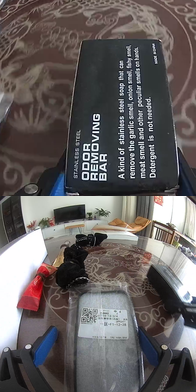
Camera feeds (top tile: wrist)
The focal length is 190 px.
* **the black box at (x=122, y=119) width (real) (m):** 0.057
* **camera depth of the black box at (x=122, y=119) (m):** 0.102
